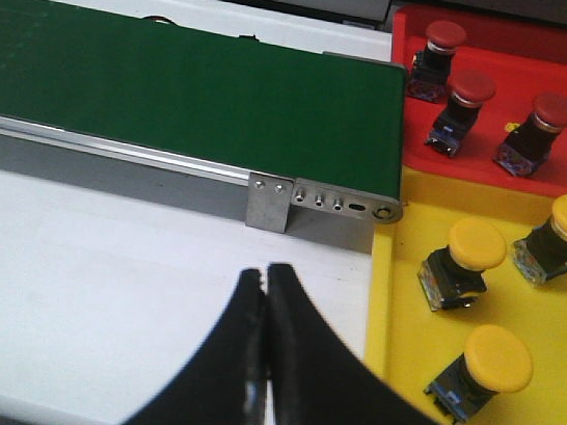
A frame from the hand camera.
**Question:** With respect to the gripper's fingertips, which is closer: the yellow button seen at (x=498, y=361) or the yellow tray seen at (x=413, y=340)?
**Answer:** the yellow button

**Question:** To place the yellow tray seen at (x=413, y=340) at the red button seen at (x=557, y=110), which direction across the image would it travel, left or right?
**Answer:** right

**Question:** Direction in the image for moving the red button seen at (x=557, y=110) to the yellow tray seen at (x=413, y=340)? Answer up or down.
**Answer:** down

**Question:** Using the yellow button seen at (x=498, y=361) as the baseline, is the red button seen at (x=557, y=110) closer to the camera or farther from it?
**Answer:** farther

